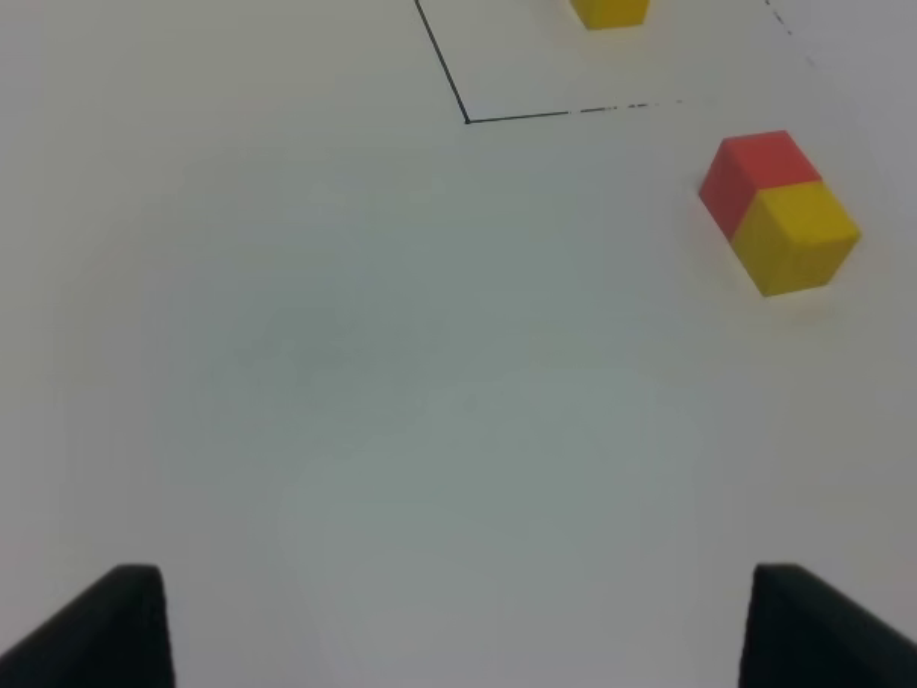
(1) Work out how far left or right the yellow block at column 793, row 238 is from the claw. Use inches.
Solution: Roughly 6.5 inches right.
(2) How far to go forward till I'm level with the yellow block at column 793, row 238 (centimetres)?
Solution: 32.2 centimetres ahead.
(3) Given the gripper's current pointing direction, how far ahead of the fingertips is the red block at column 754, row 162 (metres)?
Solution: 0.364 metres from the fingertips.
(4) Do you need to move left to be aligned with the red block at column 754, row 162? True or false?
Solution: false
